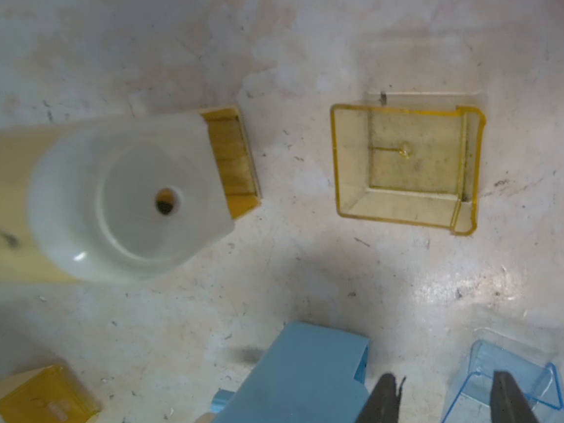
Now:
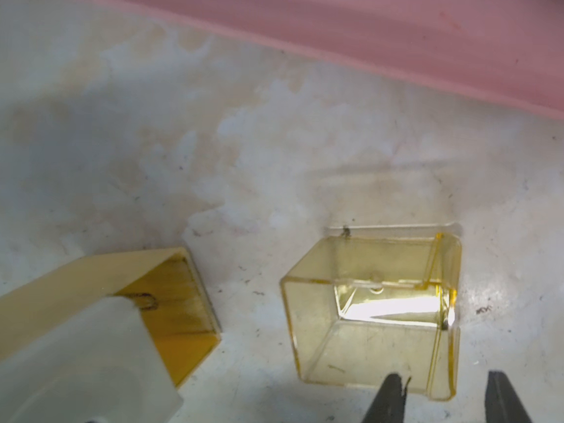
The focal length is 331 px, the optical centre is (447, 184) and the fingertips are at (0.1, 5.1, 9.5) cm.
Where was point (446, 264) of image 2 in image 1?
[471, 132]
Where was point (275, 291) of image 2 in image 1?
[314, 155]
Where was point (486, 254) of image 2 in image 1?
[507, 126]
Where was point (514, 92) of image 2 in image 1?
out of view
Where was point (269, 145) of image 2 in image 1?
[323, 8]
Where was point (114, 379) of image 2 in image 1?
[188, 167]
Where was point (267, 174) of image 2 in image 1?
[318, 37]
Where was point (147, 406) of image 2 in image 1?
[211, 207]
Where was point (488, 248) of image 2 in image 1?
[509, 119]
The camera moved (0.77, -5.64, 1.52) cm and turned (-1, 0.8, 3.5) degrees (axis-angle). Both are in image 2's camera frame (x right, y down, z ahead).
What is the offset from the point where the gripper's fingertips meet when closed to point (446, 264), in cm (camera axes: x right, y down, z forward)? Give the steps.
Match in image 1: (471, 132)
Lens distortion: small
With the camera's turn undone = (471, 132) rotated by (1, -0.8, -3.5) degrees = (463, 125)
Shift in y = 125 - 264 = -139 px
Pixels from centre = 125 - 184 = -59 px
Depth = (focal length · move down - pixels from centre · move ahead) / shift = (331 · (-5.64) - (-59) · 1.52) / (-139) = (-1866.84 - (-89.68)) / (-139) = -1777.16 / (-139) = 12.8 cm
Right of the camera ≈ 0.0 cm
Down from the camera ≈ 2.9 cm
Offset = (right, down, depth) - fingertips = (0.0, 2.9, 12.8) - (0.1, 5.1, 9.5) = (-0.1, -2.2, 3.3) cm
Would the fingertips close on that exact spot? no
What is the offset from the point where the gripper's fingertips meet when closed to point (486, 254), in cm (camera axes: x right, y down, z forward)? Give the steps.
Match in image 1: (507, 126)
Lens distortion: small
With the camera's turn undone = (507, 126) rotated by (1, -0.8, -3.5) degrees = (499, 117)
Shift in y = 117 - 254 = -137 px
Pixels from centre = 117 - 184 = -67 px
Depth = (focal length · move down - pixels from centre · move ahead) / shift = (331 · (-5.64) - (-67) · 1.52) / (-137) = (-1866.84 - (-101.84)) / (-137) = -1765 / (-137) = 12.9 cm
Right of the camera ≈ 1.5 cm
Down from the camera ≈ 2.5 cm
Offset = (right, down, depth) - fingertips = (1.5, 2.5, 12.9) - (0.1, 5.1, 9.5) = (1.4, -2.6, 3.4) cm
Would the fingertips close on that exact spot? no
